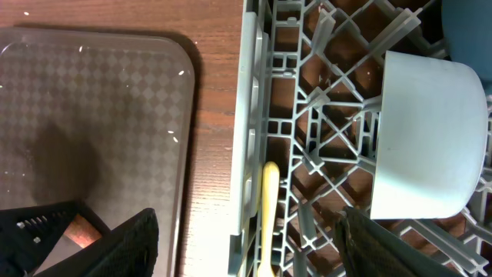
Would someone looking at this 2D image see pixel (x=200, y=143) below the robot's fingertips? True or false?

False

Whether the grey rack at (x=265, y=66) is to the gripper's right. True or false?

True

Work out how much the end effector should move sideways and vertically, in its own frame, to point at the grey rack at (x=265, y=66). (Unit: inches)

Right: 0.7 in; up: 1.4 in

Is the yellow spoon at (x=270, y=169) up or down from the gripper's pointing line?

Down

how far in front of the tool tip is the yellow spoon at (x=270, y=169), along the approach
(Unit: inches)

5.4 in

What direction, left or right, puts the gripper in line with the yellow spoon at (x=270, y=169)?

Right

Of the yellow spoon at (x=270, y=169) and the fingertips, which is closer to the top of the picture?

The yellow spoon at (x=270, y=169)

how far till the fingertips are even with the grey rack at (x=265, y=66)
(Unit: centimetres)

15.6 cm

